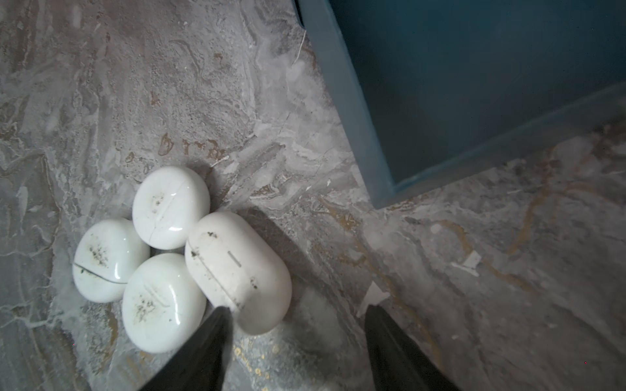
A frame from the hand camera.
> Okay, and how long is the oblong case near (237, 267)? (in metres)
about 0.064 meters
> In this picture, how far from the camera is the oblong case near (237, 267)? (in metres)
about 0.106 meters
